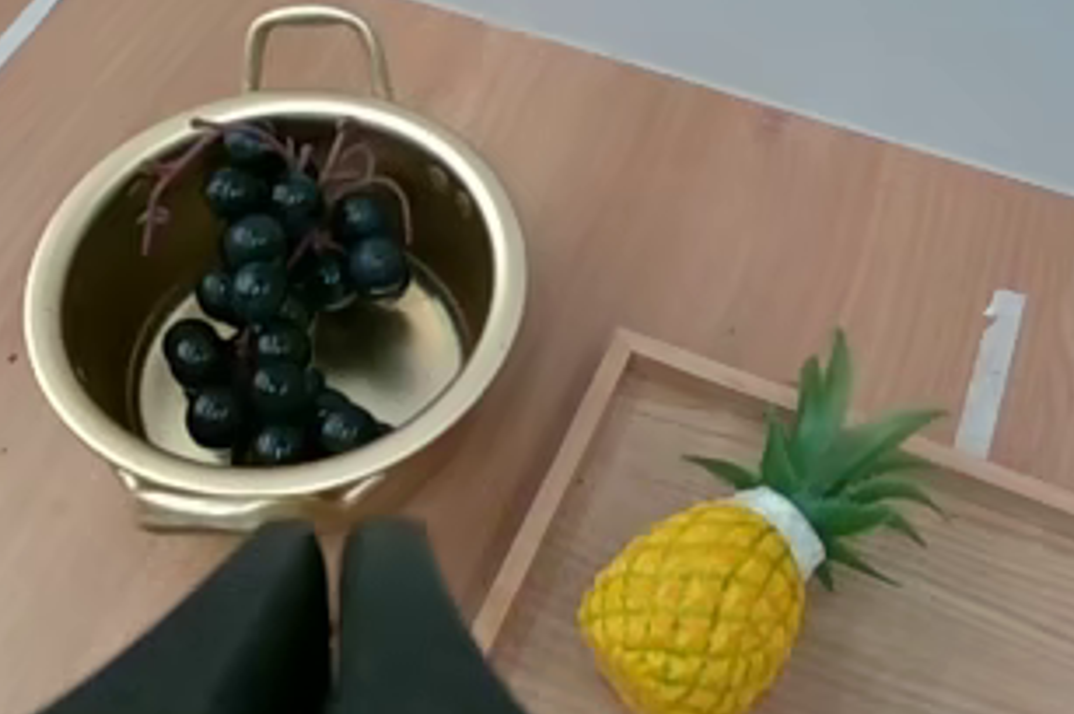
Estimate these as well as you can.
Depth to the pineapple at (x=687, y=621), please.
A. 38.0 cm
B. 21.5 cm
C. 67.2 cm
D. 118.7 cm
A.
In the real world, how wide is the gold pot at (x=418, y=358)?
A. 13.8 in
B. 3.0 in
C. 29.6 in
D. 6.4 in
D.
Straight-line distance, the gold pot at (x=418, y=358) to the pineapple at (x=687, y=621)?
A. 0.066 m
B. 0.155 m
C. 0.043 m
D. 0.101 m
B.
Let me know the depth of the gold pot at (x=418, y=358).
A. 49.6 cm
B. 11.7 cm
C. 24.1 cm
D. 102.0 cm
A.
